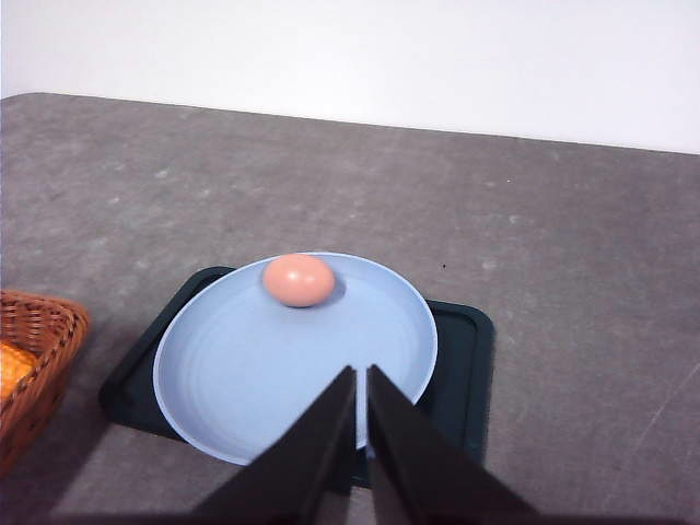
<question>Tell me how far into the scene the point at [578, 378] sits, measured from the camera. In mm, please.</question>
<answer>Somewhere near 360 mm.</answer>
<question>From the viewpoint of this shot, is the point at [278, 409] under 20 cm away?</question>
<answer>Nope</answer>
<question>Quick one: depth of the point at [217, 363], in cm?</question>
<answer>The point at [217, 363] sits about 36.8 cm away.</answer>
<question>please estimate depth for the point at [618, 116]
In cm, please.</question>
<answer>Depth: 62.2 cm.</answer>
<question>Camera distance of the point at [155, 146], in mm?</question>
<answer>Roughly 682 mm from the viewpoint.</answer>
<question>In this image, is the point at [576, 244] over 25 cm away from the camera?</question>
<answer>Yep</answer>
